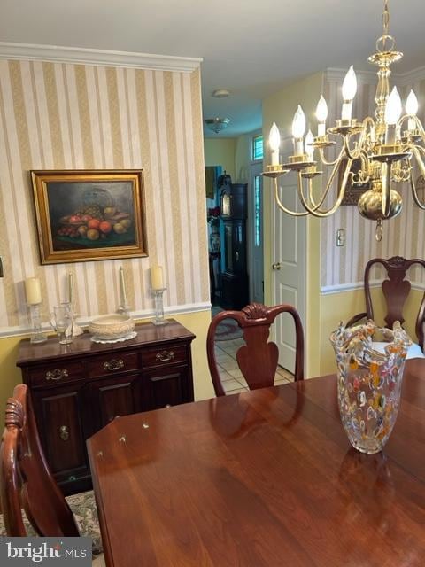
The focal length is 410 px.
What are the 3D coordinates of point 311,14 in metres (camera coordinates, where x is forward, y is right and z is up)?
(2.09, 0.50, 1.37)

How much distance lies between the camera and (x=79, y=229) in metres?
2.63

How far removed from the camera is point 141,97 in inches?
105

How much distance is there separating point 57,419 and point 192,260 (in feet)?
4.46

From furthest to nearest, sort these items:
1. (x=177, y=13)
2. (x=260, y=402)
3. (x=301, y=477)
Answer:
(x=177, y=13)
(x=260, y=402)
(x=301, y=477)

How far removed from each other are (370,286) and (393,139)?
2.45 metres

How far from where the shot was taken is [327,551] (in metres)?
0.91

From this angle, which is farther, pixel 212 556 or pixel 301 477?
pixel 301 477

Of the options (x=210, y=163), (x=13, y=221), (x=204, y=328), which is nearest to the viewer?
(x=13, y=221)

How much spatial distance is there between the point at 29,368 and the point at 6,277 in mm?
650

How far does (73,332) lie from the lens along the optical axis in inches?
101

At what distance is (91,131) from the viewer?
8.50 ft

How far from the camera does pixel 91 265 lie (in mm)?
2697

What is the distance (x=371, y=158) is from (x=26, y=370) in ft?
6.46

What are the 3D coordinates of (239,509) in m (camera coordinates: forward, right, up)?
(1.05, 0.07, -0.58)

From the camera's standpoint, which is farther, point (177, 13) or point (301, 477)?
point (177, 13)

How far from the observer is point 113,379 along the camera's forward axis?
7.87 feet

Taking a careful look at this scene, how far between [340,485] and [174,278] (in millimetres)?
1992

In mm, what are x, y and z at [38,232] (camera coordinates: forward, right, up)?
(2531, -1079, 316)

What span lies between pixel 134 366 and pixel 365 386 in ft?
5.07

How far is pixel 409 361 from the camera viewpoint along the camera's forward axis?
1.97 metres

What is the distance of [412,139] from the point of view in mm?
1510

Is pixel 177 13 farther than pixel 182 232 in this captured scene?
No
